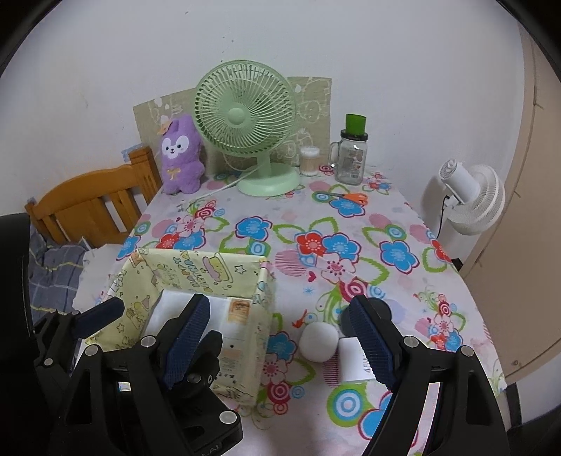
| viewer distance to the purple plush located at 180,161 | 20 inches |
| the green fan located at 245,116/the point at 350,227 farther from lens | the point at 350,227 |
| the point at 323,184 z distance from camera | 22 inches |
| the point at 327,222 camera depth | 17 inches |
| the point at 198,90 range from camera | 13 inches |
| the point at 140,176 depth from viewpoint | 23 inches |
